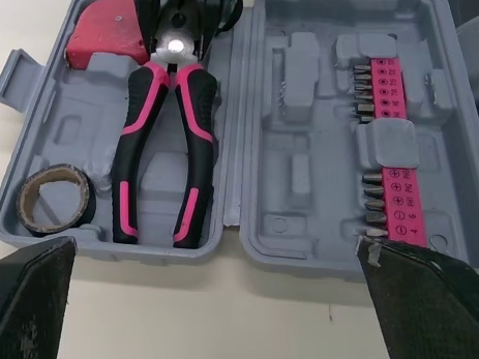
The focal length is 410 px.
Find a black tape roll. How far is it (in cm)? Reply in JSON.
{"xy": [60, 172], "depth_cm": 22.5}
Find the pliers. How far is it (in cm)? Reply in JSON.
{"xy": [179, 30], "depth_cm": 22.5}
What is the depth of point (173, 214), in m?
0.21
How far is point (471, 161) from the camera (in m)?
0.20
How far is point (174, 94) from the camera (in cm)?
24.7
